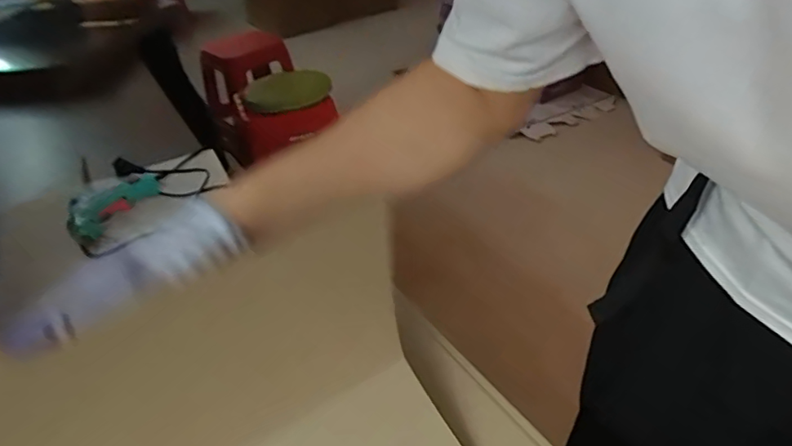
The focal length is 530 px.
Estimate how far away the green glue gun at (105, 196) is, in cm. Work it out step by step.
Endpoints: (71, 237), (154, 173)
Real span ≈ 13.4 cm
Span in pixels = √((154 - 71)² + (237 - 173)²) = 105 px
Distance from the camera = focal length × real span / span in pixels = 530 × 13.4 / 105 = 67.6 cm
